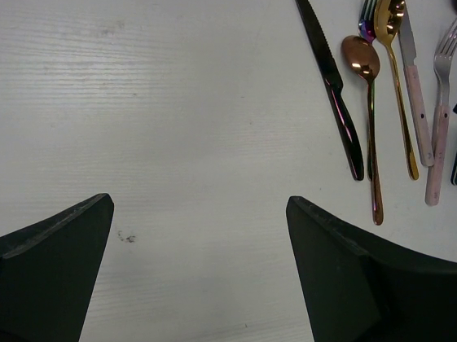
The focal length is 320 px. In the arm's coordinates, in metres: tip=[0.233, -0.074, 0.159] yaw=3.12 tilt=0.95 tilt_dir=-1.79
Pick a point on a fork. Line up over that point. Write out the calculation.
Fork: pixel (448, 44)
Spot straight below the gripper: (163, 189)
Gap right in the picture ≈ 0.328 m
Gap up in the picture ≈ 0.167 m
Picture right, in the arm's axes = (cos(yaw), sin(yaw)) = (cos(3.12), sin(3.12)) = (-1.000, 0.022)
Picture up, in the arm's axes = (-sin(yaw), cos(yaw)) = (-0.022, -1.000)
Move = gap right × picture right + gap up × picture up = 0.328 × (-1.000, 0.022) + 0.167 × (-0.022, -1.000) = (-0.332, -0.160) m
Goal = tip + move = (0.233, -0.074) + (-0.332, -0.160) = (-0.099, -0.234) m
Length of the move = √((-0.332)² + (-0.160)²) = 0.369 m
Lined up before moving (within 0.02 m)? 0.369 ≥ 0.02, so no
